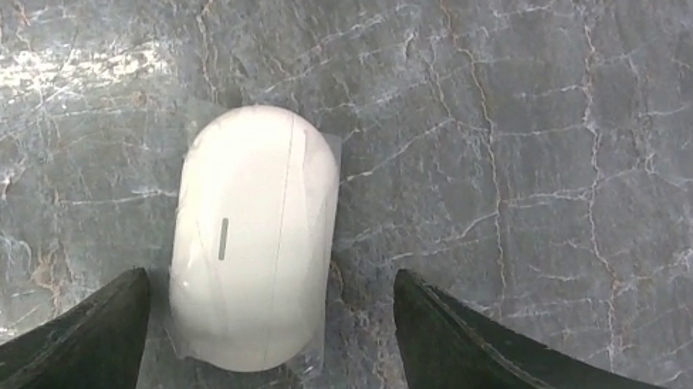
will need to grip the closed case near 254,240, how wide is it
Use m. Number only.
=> 0.04
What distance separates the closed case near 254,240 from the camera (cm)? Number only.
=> 13
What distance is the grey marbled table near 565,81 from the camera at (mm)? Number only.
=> 162
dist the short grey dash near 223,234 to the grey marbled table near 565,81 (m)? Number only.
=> 0.11
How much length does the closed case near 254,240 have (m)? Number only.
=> 0.07
